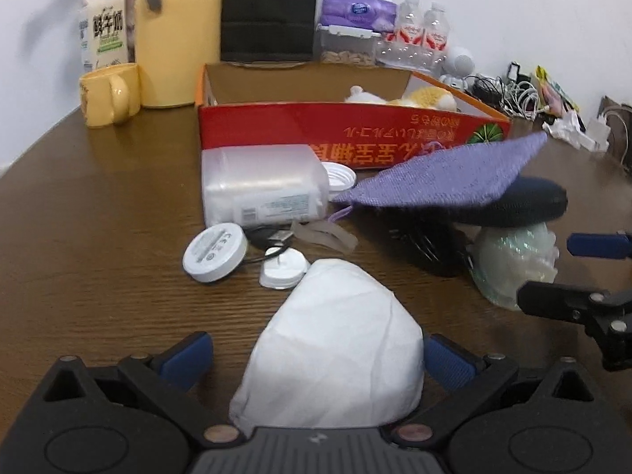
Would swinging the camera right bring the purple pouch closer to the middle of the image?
yes
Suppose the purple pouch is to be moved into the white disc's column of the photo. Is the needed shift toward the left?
yes
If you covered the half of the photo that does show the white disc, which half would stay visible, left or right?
right
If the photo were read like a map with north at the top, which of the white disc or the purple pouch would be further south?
the white disc
